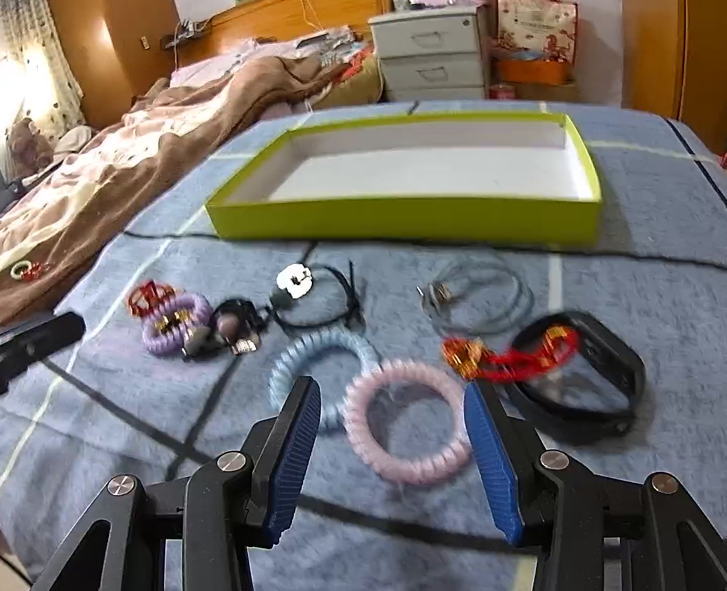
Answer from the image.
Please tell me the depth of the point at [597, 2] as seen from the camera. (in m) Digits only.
1.05

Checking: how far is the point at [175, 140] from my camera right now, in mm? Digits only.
778

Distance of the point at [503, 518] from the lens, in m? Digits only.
0.07

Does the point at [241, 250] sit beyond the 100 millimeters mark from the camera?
yes

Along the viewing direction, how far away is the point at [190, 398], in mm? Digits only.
181

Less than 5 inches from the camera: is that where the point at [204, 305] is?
no

